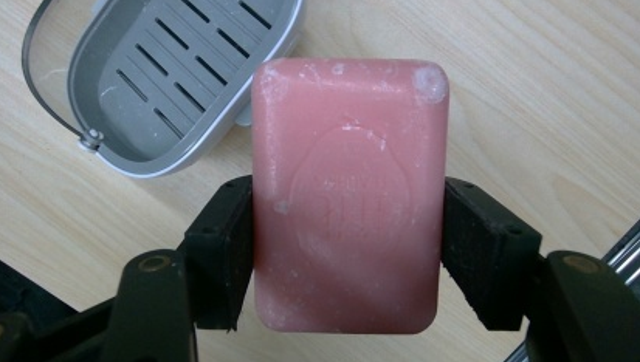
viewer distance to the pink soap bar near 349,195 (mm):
83
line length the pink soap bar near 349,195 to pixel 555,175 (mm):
178
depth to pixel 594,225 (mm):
206
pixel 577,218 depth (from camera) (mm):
205
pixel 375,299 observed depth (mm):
87
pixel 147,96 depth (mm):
162
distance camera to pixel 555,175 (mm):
201
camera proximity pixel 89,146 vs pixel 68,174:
pixel 89,146
